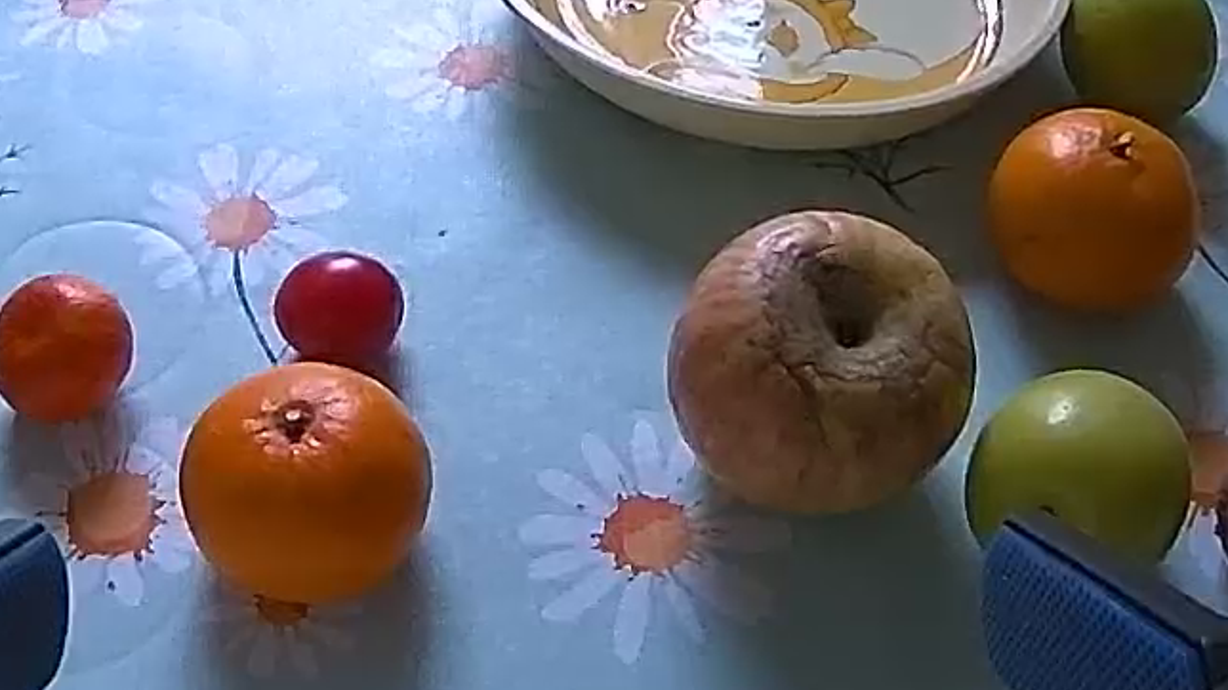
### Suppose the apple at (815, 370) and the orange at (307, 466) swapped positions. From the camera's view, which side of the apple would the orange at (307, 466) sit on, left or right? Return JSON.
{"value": "right"}

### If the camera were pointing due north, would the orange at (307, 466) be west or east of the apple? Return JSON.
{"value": "west"}

